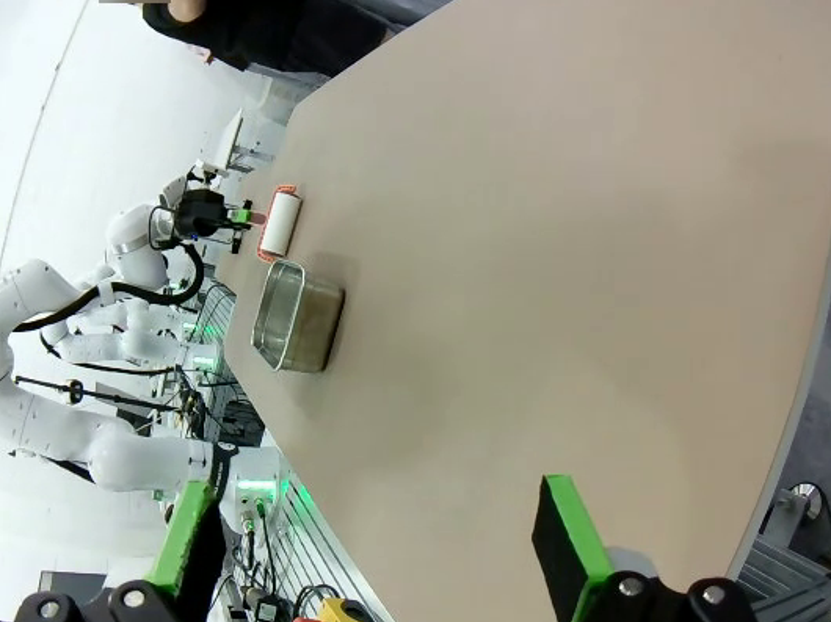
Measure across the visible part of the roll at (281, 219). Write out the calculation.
Real size ≈ 10.9 cm
Opposite edges: (271, 254), (289, 193)
Size in pixels = √((289 - 271)² + (254 - 193)²) = 64 px
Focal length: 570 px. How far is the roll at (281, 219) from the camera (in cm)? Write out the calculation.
Distance from the camera = focal length × real size / size in pixels = 570 × 10.9 / 64 = 97.1 cm
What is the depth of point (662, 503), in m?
0.24
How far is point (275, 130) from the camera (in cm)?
477.1
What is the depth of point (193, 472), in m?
1.06
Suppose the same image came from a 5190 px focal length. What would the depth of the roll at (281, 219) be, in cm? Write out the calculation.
Distance from the camera = focal length × real size / size in pixels = 5190 × 10.9 / 64 = 883.9 cm
